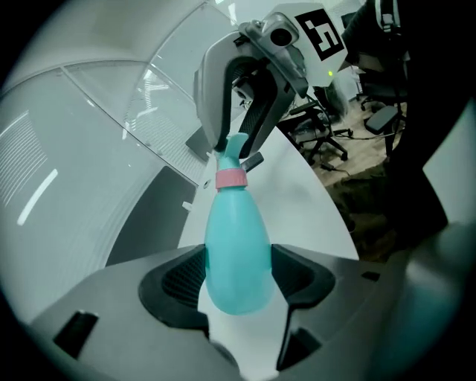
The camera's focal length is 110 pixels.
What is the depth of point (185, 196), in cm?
62.5
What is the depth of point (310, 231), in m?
0.177
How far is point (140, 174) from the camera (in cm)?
48.1
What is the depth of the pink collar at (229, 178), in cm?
8.2
